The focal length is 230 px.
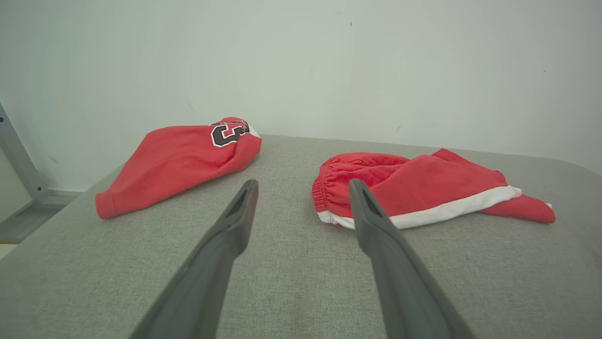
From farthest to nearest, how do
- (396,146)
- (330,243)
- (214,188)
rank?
(396,146) → (214,188) → (330,243)

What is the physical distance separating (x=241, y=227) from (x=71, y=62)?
76.6 centimetres

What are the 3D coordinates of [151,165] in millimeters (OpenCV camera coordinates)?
(-195, 2, 299)

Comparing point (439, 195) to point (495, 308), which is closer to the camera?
point (495, 308)

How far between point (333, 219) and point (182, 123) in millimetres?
545

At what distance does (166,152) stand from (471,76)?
2.354ft

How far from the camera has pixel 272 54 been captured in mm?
552

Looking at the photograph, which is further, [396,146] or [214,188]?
[396,146]

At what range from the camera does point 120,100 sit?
1.942 ft

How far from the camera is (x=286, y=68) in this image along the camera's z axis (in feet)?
1.857

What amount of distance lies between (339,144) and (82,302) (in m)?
0.415

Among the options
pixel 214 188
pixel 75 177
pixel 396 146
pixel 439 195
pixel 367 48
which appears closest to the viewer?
pixel 439 195

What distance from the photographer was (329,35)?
53.7 cm

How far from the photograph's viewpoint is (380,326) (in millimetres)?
185

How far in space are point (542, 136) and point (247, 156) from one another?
2.874ft

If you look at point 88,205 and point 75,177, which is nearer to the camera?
point 88,205

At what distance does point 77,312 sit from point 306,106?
21.53 inches

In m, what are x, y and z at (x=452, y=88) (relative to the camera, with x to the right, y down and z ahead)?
(0.401, -0.199, 0.596)

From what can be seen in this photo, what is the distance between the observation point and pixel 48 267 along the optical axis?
0.209 meters

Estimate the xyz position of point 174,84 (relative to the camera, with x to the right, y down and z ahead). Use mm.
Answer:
(-317, -202, 577)

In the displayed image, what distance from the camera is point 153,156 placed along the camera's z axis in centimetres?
32.1

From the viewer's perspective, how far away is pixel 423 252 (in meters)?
0.239

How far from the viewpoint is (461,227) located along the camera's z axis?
0.890 ft
